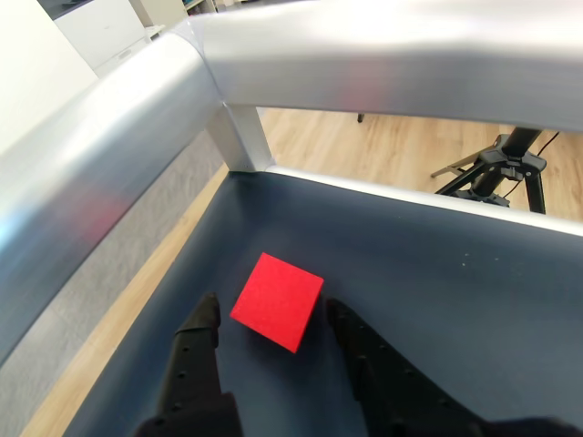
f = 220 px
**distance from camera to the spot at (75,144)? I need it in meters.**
0.092 m

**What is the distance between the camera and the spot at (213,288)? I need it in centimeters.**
15.4 cm

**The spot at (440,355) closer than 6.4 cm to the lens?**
nope

